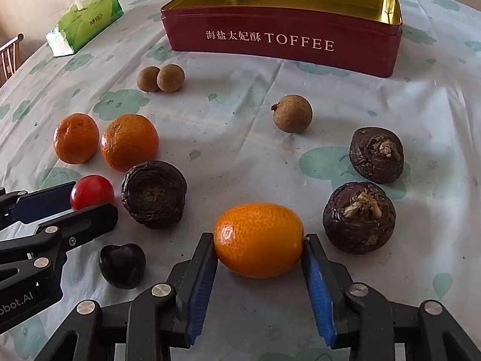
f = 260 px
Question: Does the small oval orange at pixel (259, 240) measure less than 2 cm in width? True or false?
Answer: False.

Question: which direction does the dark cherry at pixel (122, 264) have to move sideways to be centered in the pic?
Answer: right

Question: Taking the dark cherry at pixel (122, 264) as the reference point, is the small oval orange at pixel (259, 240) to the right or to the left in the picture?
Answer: right

